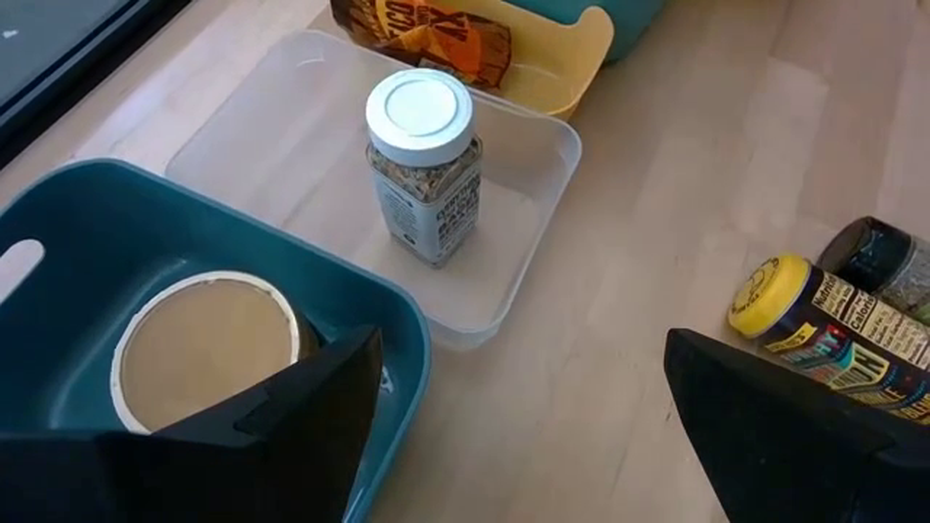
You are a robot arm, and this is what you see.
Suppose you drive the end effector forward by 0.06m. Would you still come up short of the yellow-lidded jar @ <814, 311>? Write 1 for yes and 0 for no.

1

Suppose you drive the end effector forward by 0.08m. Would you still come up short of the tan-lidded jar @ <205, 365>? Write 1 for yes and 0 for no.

0

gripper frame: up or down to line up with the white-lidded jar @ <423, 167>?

In the gripper's frame, pointing straight at the white-lidded jar @ <423, 167> requires the gripper to move up.

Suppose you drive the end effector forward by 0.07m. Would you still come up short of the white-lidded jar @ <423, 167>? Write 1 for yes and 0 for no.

1

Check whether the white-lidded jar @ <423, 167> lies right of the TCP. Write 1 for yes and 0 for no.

0

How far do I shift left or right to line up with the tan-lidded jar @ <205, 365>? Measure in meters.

Estimate: 0.097m to the left.

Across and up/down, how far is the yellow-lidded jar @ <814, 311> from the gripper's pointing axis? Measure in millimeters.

The sideways and vertical offset from the gripper's axis to the yellow-lidded jar @ <814, 311> is 160mm to the right and 44mm down.

